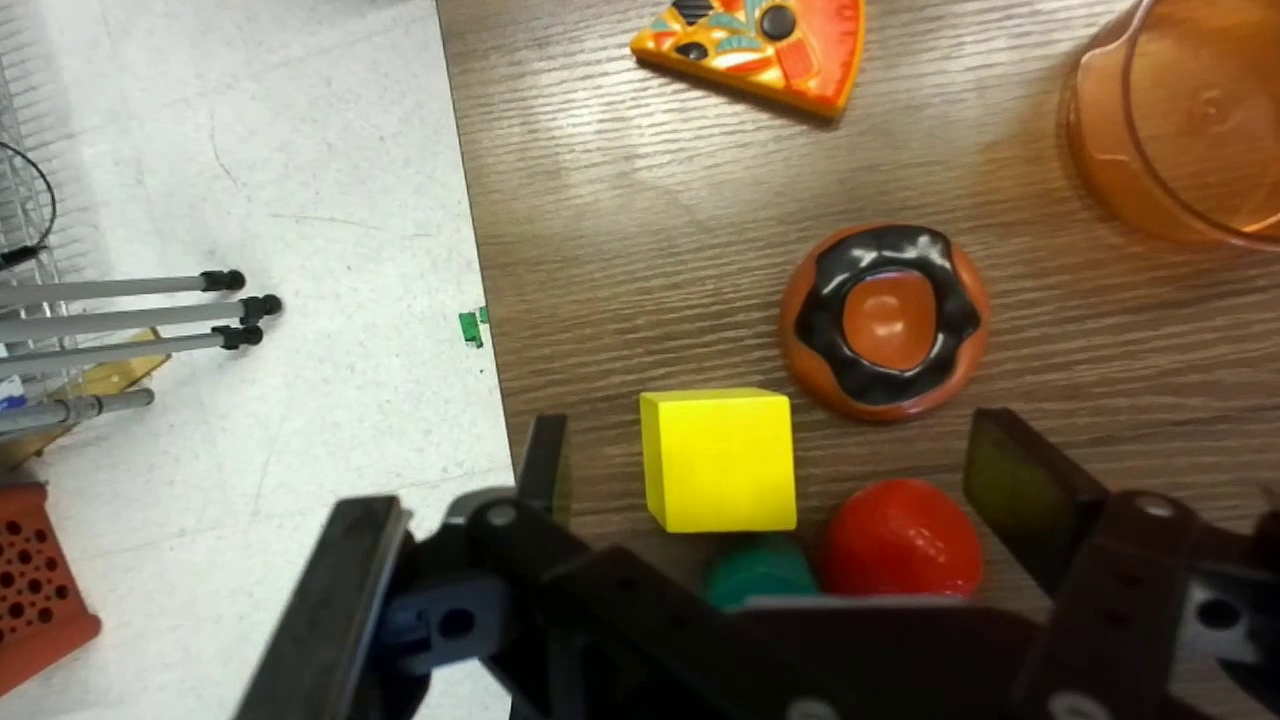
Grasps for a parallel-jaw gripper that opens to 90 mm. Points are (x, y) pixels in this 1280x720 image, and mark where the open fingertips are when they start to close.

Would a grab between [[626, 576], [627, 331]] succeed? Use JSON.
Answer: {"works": false, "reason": "slips"}

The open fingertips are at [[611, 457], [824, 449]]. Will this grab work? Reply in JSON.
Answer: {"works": true}

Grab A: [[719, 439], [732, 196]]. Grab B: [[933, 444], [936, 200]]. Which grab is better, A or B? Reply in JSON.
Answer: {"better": "B", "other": "misses"}

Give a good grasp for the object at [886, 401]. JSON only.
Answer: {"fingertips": [[867, 447], [880, 197]]}

